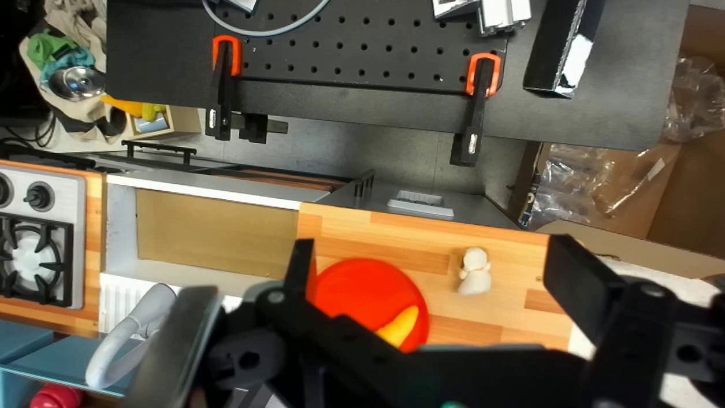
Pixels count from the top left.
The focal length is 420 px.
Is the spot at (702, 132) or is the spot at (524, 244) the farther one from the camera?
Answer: The spot at (702, 132), it's more distant.
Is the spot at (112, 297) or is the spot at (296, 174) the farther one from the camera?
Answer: The spot at (296, 174), it's more distant.
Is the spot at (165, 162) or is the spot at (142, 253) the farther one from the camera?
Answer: The spot at (165, 162), it's more distant.
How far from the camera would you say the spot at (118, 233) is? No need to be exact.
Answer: 74 cm, roughly.
